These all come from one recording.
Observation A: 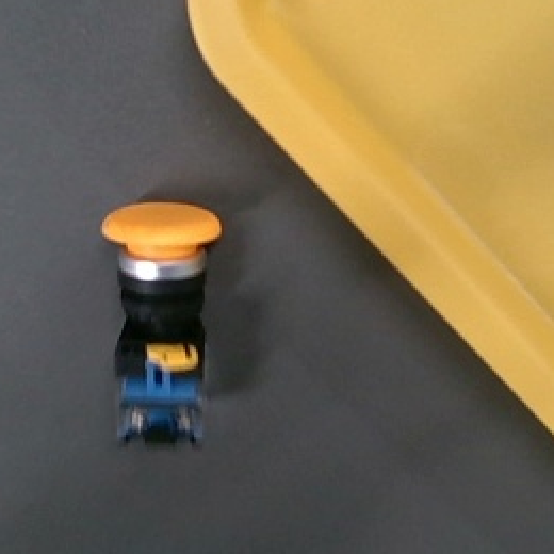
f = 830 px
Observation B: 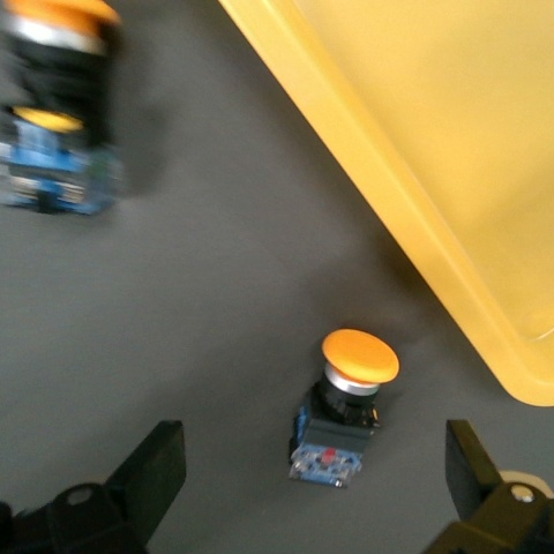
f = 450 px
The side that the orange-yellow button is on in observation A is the left.
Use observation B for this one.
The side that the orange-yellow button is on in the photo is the right.
